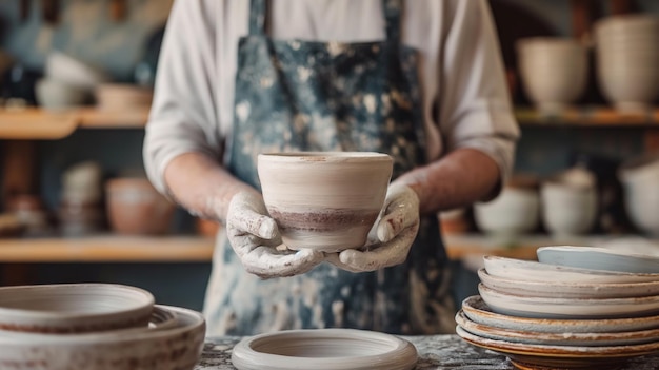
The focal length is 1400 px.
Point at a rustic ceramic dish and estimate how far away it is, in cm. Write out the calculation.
Pixel: (324, 196)
Opposite edges: (263, 196), (385, 194)
Size in pixels = √((385 − 263)² + (196 − 194)²) = 122 px
Actual size ≈ 14.0 cm
Distance from the camera = focal length × actual size / size in pixels = 1400 × 14.0 / 122 = 160.7 cm
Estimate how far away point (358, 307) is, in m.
2.08
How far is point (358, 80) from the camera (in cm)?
216.3
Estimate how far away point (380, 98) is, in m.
2.16
